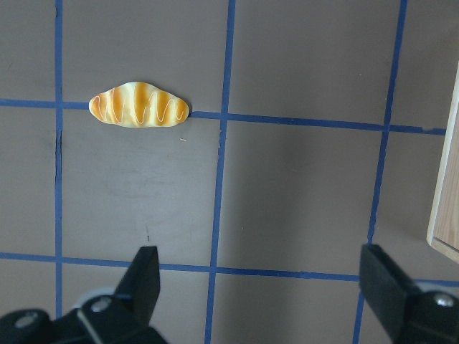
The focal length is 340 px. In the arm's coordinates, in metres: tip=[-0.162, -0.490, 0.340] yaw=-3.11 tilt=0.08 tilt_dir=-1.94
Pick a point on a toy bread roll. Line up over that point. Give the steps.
Toy bread roll: pixel (139, 107)
Going straight down, the gripper lands at: (242, 171)
Gap right in the picture ~ -0.123 m
Gap up in the picture ~ 0.085 m
Picture right, in the arm's axes = (cos(yaw), sin(yaw)) = (cos(-3.11), sin(-3.11)) = (-1.000, -0.032)
Picture up, in the arm's axes = (-sin(yaw), cos(yaw)) = (0.032, -1.000)
Move = gap right * picture right + gap up * picture up = -0.123 * (-1.000, -0.032) + 0.085 * (0.032, -1.000) = (0.126, -0.081) m
Goal = tip + move = (-0.162, -0.490) + (0.126, -0.081) = (-0.036, -0.571) m
Distance to move = sqrt(0.126**2 + (-0.081)**2) = 0.150 m
Lined up to begin with (within 0.02 m)? 0.150 >= 0.02, so no
